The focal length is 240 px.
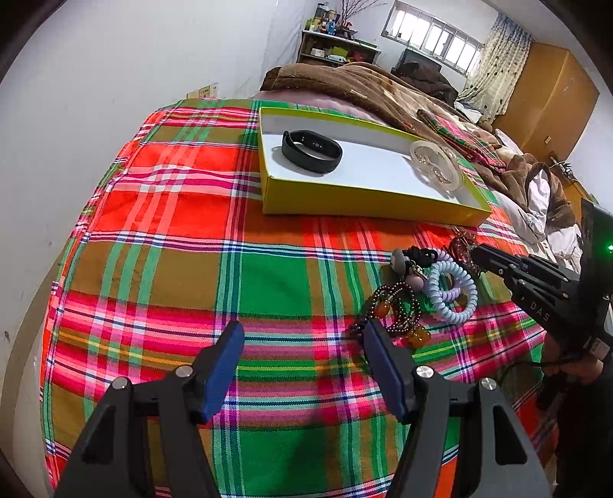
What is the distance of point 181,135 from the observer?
8.63 inches

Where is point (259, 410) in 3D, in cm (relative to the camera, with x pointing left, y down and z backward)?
(2.2, 7.5, -10.2)

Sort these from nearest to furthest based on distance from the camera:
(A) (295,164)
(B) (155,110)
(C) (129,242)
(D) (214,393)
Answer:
(D) (214,393), (C) (129,242), (A) (295,164), (B) (155,110)

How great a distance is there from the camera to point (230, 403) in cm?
10.0

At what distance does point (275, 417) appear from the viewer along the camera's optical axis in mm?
101

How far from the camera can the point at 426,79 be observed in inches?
58.29

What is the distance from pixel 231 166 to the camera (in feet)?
0.662

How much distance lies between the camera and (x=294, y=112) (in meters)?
0.243

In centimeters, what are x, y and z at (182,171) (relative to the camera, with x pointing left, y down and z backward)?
(10.9, -8.4, -18.3)

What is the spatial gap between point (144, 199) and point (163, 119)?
0.172m

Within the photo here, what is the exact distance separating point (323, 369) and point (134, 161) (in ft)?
0.831

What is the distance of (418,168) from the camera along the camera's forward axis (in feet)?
0.940

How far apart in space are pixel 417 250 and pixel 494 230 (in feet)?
0.723

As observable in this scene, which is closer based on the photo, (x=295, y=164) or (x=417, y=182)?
(x=295, y=164)

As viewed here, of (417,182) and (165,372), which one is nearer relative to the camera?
(165,372)

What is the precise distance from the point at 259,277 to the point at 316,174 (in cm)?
12.5

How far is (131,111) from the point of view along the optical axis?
22.04 inches

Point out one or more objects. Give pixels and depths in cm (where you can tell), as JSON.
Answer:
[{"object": "bedspread", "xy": [192, 268], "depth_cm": 13.8}, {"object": "bead bracelet", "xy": [399, 310]}]
